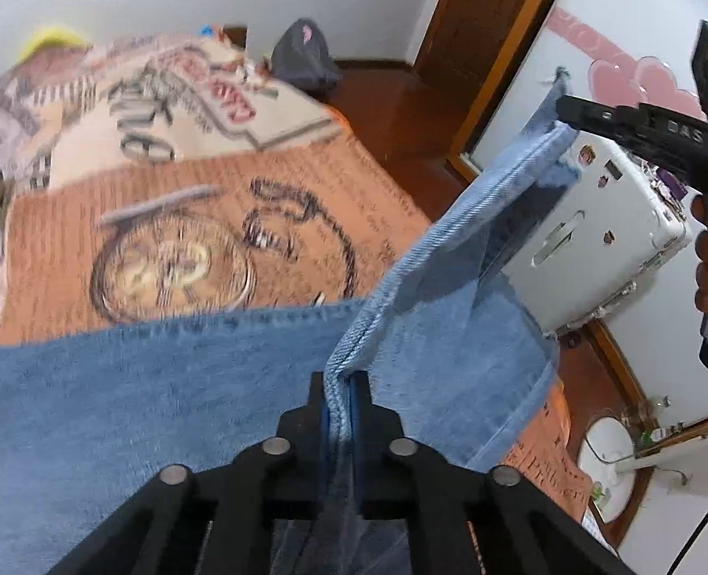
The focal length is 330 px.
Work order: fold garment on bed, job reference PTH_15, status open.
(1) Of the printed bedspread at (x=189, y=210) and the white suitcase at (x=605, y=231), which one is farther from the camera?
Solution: The white suitcase.
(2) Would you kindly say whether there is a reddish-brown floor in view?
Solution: Yes, there is.
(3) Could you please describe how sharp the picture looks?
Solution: The picture is somewhat soft and smeared, with fine details looking blurry.
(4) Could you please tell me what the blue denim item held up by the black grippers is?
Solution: It appears to be a pair of jeans.
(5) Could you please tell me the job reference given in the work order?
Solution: The job reference is PTH_15.
